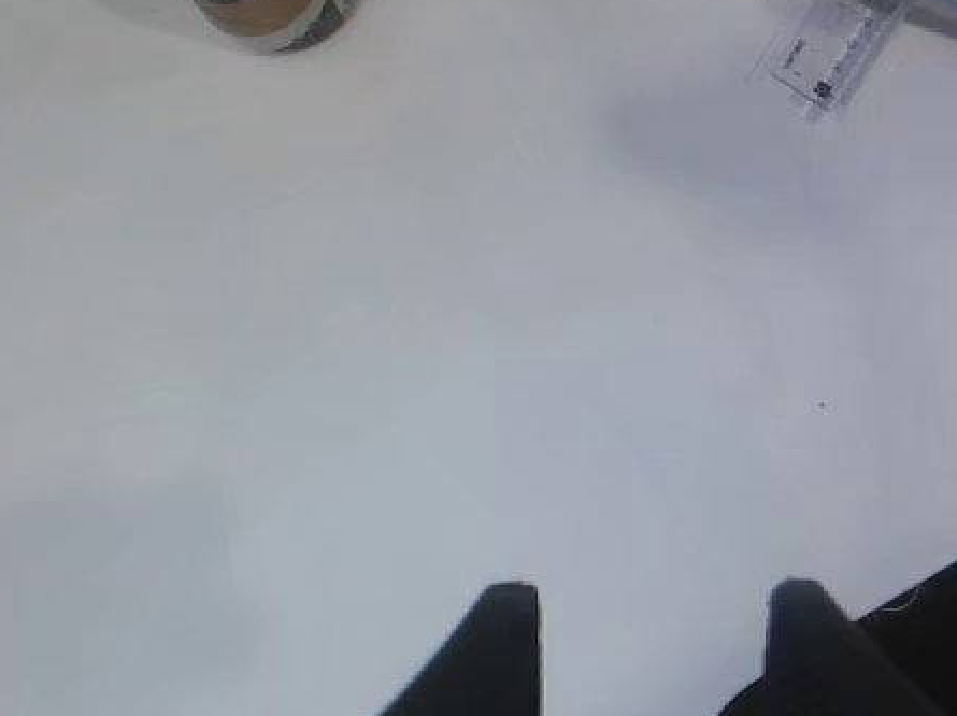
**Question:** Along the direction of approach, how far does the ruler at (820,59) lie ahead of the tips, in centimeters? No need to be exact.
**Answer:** Around 30 cm

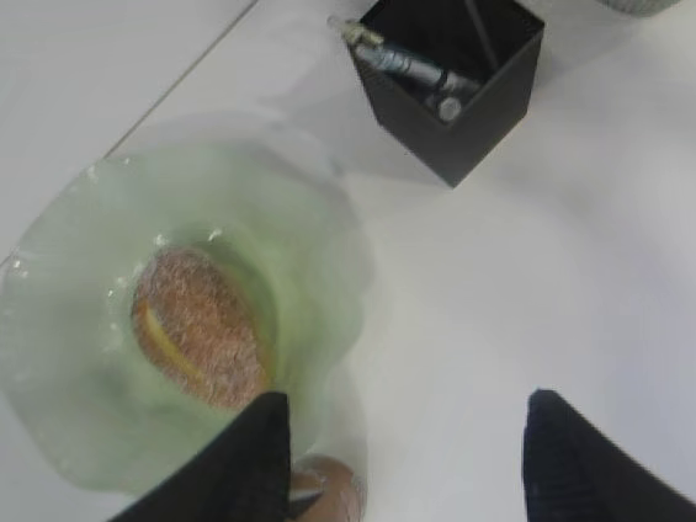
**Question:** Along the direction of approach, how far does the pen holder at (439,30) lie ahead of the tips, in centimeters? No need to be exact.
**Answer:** Around 29 cm

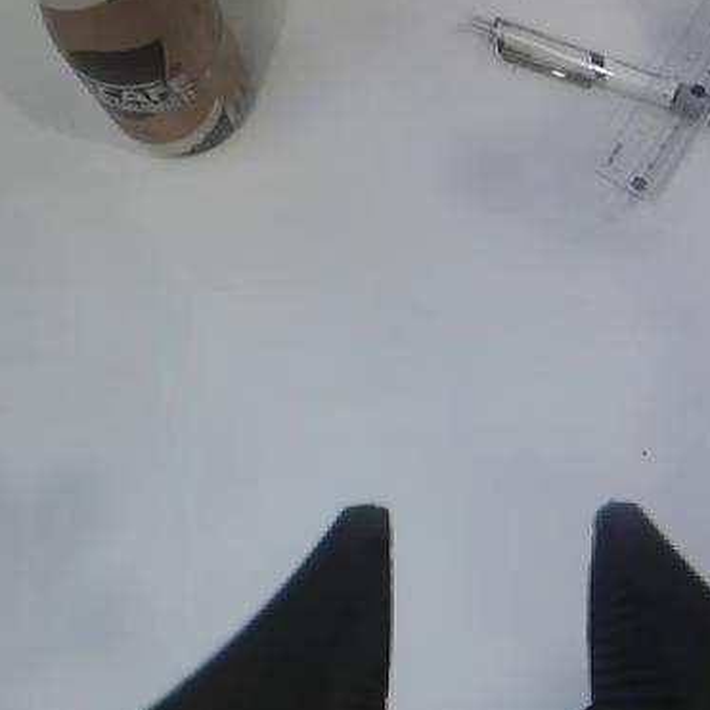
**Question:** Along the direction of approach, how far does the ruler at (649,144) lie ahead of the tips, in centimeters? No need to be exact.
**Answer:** Around 31 cm

